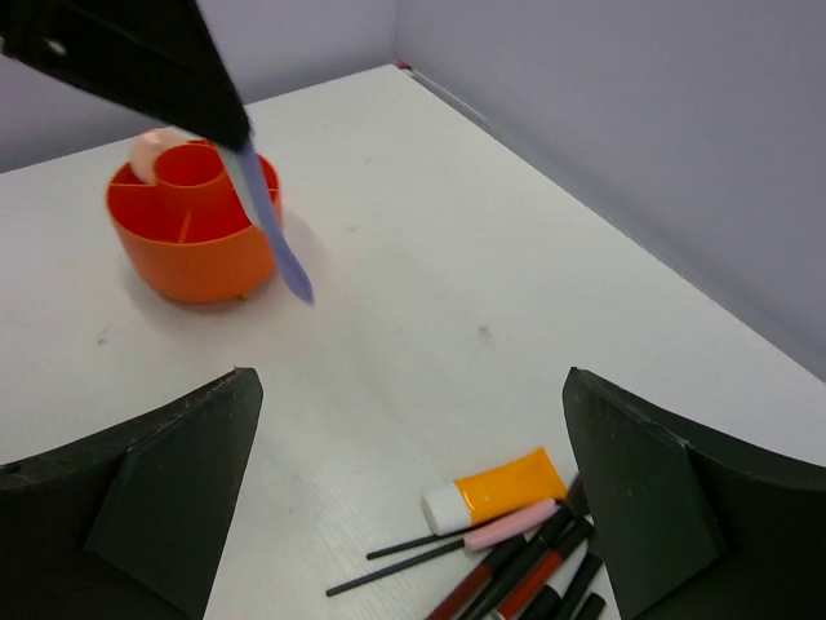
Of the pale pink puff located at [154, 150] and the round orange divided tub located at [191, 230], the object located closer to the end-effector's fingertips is the round orange divided tub.
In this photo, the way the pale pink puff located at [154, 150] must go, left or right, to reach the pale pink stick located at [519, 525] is right.
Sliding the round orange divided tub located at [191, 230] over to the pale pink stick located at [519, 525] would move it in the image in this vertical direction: down.
